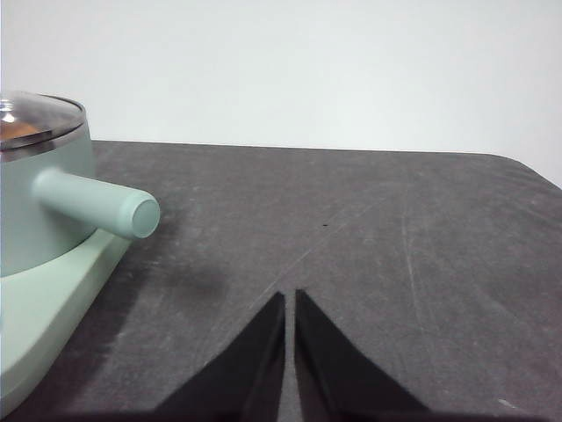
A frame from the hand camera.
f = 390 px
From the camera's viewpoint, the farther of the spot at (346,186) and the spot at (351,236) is the spot at (346,186).
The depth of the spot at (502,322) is 0.34 metres.
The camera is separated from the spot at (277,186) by 0.57 metres.
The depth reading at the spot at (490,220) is 0.51 metres.
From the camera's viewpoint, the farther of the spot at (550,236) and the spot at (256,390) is the spot at (550,236).
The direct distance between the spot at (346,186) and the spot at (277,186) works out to 0.10 metres.
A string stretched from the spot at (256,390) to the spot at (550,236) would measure 0.52 metres.
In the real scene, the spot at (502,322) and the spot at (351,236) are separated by 0.17 metres, point to point.
